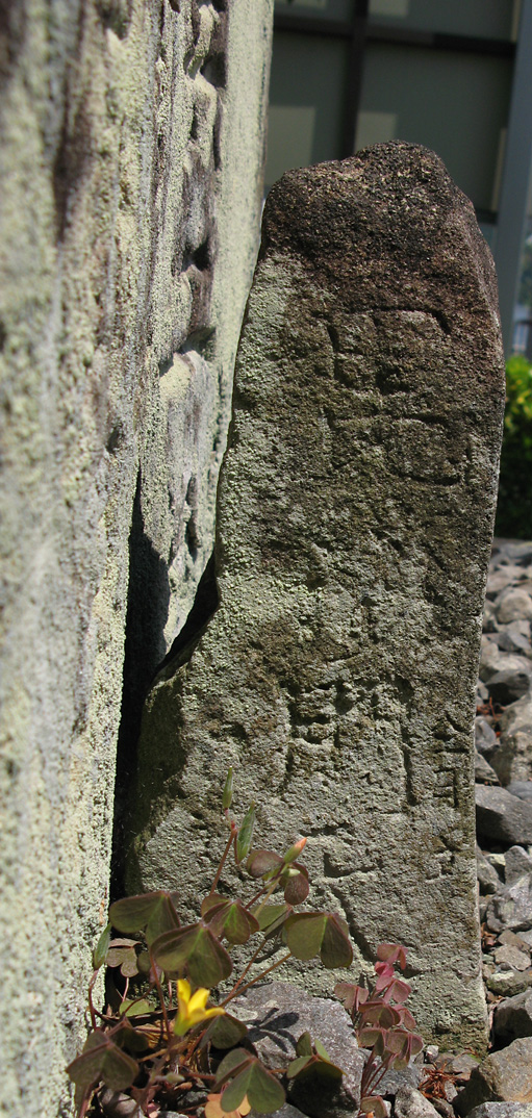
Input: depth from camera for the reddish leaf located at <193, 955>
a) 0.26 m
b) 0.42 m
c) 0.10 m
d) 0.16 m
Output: a
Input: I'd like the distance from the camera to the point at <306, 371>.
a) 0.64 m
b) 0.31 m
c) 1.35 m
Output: b
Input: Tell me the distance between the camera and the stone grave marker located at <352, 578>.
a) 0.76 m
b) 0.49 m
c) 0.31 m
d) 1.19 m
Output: c
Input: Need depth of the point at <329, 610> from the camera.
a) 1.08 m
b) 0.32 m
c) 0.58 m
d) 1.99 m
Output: b
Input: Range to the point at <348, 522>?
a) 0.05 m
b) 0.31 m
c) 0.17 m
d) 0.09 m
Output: b
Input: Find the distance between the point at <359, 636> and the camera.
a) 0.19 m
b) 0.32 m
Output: b
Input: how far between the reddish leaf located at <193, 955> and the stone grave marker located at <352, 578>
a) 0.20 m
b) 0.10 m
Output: b
